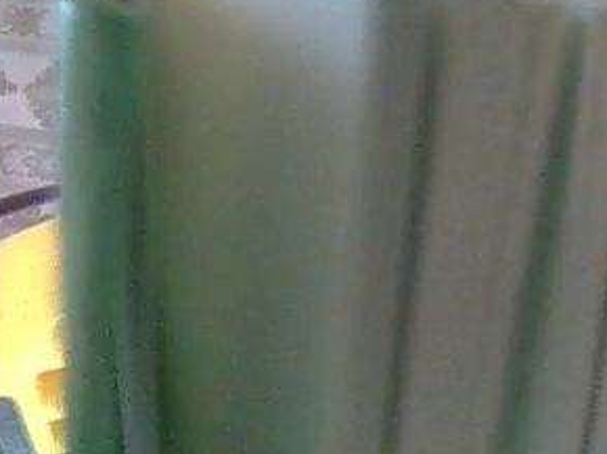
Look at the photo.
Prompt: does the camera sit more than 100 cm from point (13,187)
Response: no

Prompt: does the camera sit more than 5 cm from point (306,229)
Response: yes

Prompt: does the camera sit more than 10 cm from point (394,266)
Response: no

